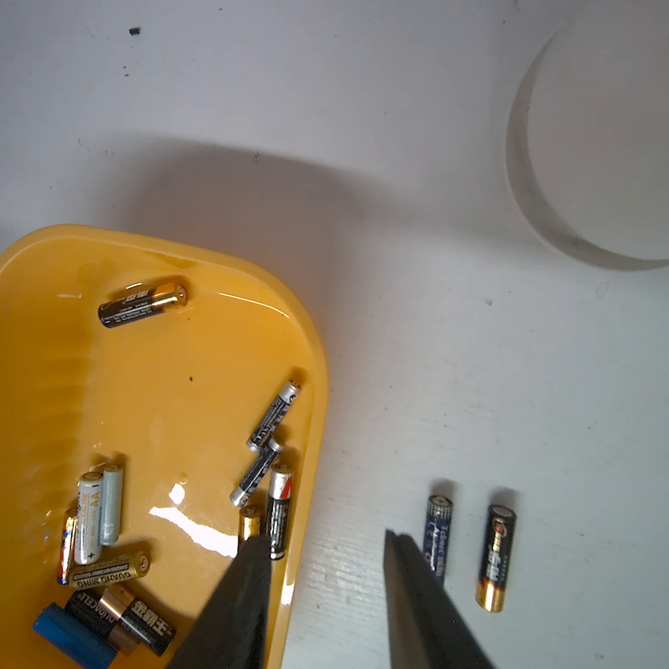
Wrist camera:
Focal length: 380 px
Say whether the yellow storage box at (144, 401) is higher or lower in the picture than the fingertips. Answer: Higher.
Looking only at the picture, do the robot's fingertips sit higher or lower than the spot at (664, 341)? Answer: Lower.
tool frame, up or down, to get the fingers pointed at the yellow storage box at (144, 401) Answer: Down.
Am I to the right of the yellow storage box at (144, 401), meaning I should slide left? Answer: Yes
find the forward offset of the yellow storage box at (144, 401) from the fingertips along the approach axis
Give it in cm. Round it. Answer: Approx. 13 centimeters.
